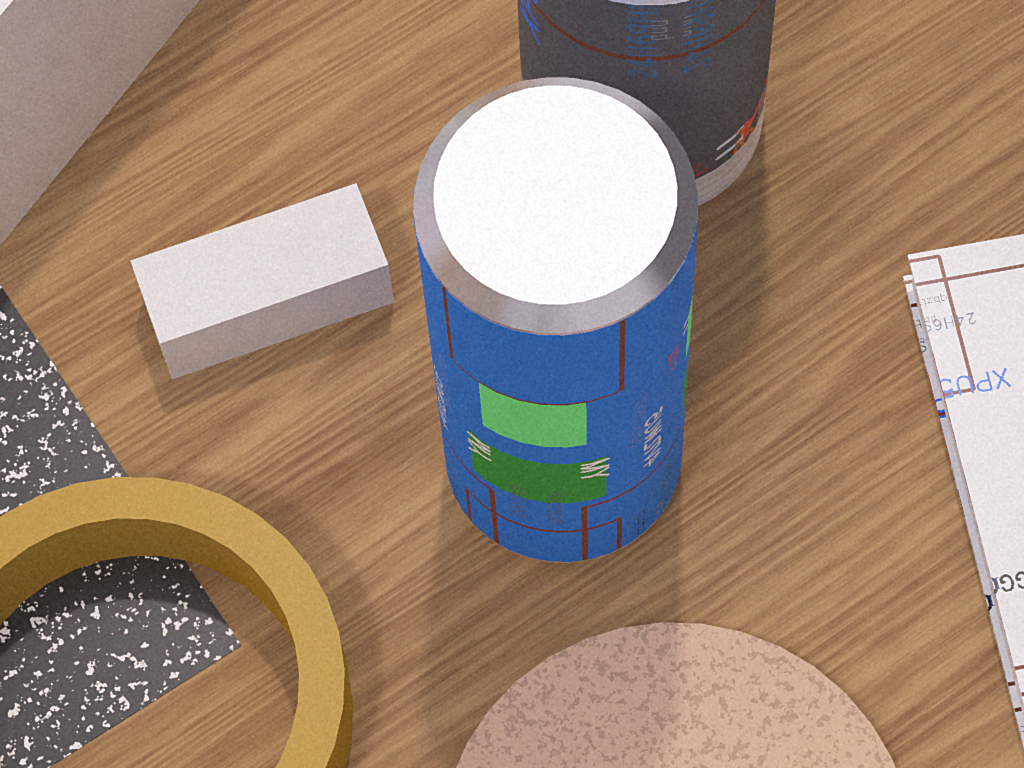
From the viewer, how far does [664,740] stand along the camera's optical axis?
0.656 meters

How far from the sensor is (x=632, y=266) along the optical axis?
0.556 meters

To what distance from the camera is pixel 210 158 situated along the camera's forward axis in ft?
2.356

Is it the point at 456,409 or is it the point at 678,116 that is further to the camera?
the point at 678,116

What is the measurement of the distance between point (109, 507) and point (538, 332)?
0.466 ft

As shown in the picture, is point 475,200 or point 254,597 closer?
point 475,200

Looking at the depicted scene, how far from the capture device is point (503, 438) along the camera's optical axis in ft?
2.003

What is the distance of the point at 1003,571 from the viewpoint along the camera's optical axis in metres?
0.660

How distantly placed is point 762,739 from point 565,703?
43 millimetres

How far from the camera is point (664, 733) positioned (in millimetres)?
657

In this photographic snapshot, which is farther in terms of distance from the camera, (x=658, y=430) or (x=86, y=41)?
(x=86, y=41)

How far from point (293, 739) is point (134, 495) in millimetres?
66

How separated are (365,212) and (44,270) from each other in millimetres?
79

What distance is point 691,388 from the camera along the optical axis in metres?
0.692

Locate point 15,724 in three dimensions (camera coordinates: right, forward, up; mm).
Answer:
(-108, 665, -74)

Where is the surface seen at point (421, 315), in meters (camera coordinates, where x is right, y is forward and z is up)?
(-0.021, 0.701, 0.016)

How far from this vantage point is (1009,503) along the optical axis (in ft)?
2.184
